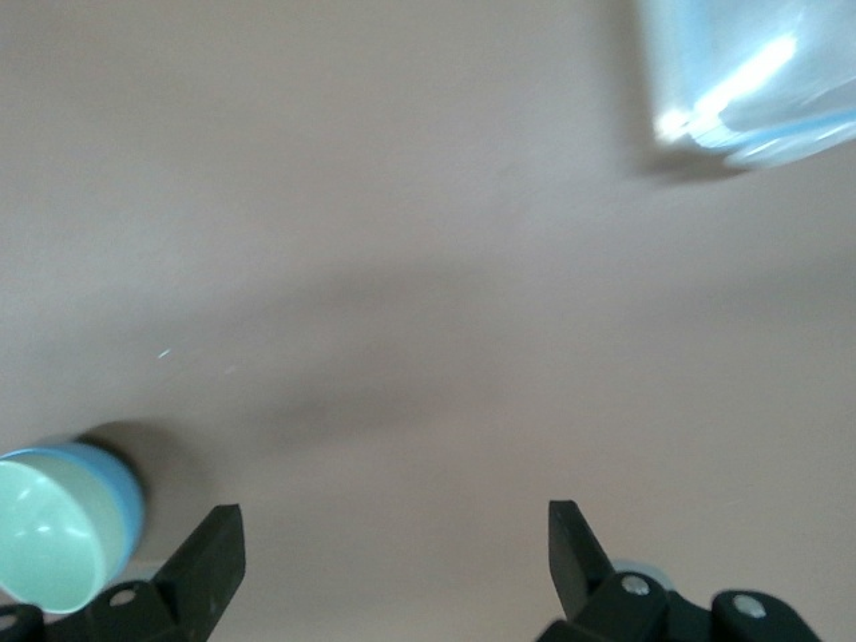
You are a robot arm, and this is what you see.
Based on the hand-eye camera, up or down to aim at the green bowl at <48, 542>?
down
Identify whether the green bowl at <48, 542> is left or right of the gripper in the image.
left
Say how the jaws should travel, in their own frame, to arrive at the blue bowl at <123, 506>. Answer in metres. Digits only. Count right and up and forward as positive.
[-0.229, -0.111, 0.230]
